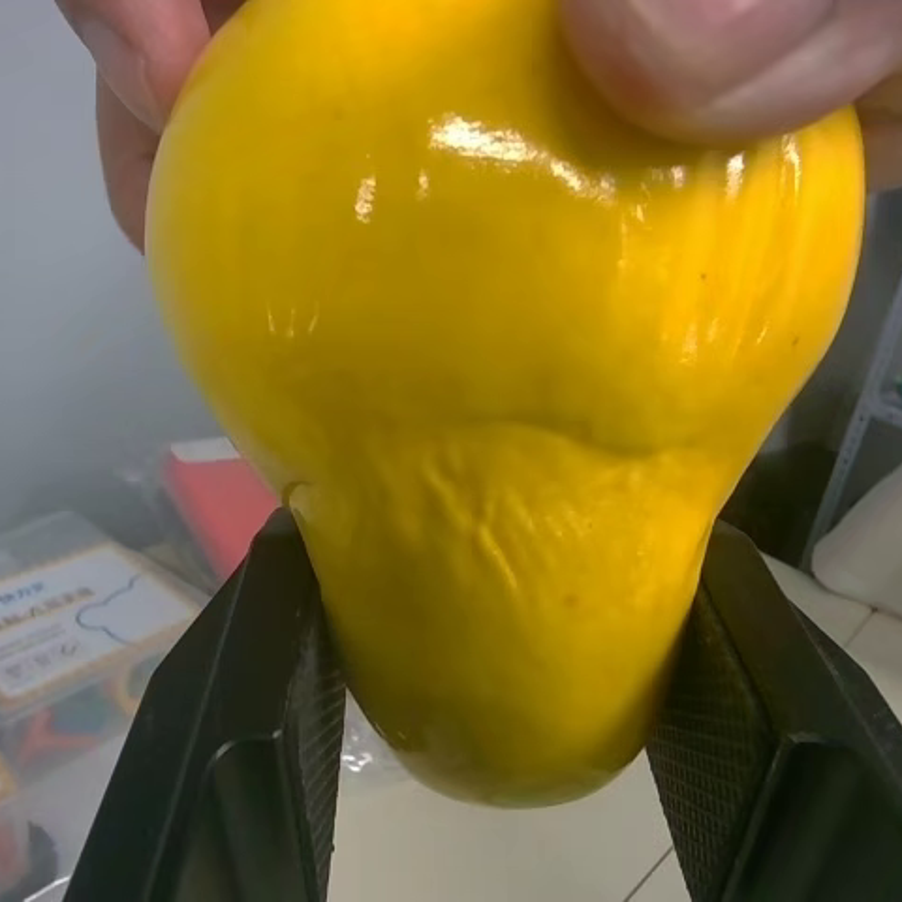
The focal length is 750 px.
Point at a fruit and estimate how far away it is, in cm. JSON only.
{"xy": [506, 374], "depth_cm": 5.5}
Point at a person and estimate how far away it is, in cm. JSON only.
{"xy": [715, 76], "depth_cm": 5.1}
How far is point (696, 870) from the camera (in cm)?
7.0
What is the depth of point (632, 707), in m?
0.068
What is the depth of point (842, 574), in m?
0.656
